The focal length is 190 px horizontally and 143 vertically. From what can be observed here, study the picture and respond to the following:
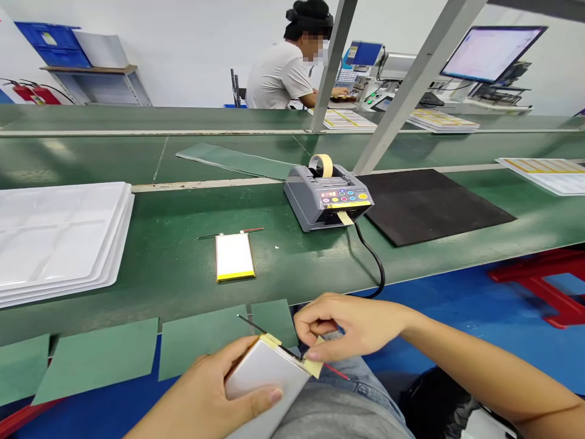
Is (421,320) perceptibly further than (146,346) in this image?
No

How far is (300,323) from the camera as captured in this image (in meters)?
0.209

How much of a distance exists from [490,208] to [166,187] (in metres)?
0.958

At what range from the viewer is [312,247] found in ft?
1.357

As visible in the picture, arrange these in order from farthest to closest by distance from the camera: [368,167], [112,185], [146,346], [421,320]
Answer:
[368,167] > [112,185] > [146,346] > [421,320]

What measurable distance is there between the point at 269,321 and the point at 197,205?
362 millimetres

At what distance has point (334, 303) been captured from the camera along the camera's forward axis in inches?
8.31

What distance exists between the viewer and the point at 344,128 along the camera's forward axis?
984 mm

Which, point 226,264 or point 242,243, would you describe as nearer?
point 226,264

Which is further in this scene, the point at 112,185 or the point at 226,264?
the point at 112,185

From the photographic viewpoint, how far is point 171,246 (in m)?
0.367

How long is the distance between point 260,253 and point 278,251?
36 mm

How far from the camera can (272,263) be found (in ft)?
1.211

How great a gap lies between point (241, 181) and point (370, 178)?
1.410 ft

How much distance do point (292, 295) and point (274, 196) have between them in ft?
1.065

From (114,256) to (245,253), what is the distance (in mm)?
232

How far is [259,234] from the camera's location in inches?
16.47

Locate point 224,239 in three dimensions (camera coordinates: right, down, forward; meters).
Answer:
(-0.137, 0.052, 0.376)

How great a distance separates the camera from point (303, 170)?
1.305ft

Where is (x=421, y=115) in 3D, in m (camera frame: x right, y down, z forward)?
(0.781, -0.832, 1.203)

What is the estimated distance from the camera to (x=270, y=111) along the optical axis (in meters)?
1.337

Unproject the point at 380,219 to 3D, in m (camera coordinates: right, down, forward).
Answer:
(0.215, 0.002, 0.485)

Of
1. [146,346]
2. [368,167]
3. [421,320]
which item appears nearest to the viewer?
[421,320]
